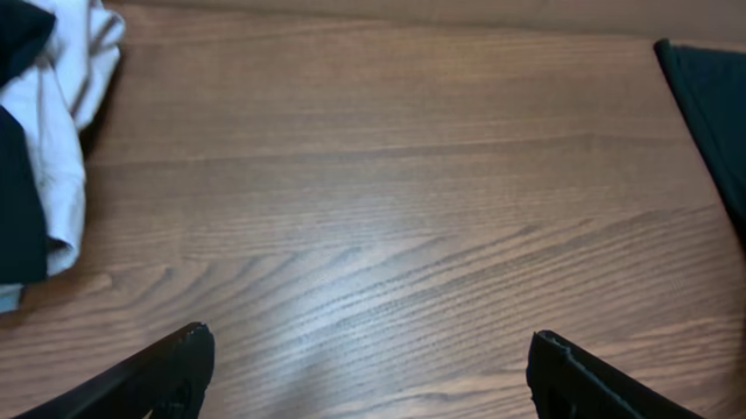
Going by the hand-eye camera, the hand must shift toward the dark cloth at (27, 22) up.
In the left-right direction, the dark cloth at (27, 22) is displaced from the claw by 20.3cm to the left.
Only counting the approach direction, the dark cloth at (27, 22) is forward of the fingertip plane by 17.6cm.
